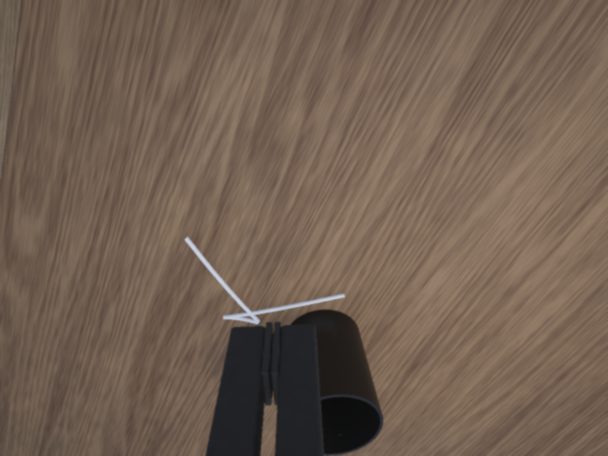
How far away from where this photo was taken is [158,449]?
20.92 inches

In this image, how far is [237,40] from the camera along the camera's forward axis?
292 mm

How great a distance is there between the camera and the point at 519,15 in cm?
29.8

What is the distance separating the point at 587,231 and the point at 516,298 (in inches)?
4.10

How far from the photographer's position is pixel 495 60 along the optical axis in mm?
312

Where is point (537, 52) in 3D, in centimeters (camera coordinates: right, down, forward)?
(19.5, -14.6, 31.2)

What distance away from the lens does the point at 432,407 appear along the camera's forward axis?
20.75 inches

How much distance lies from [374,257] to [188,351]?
9.73 inches

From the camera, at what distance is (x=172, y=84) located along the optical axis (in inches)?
11.98

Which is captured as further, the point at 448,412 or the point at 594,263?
the point at 448,412

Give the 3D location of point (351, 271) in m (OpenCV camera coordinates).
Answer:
(0.051, 0.047, 0.406)

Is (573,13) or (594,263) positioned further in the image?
(594,263)

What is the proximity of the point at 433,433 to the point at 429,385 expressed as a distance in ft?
0.364

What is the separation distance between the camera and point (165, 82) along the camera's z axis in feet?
0.995

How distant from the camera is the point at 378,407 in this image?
1.128 feet

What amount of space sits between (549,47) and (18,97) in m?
0.436

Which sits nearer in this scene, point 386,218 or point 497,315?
point 386,218
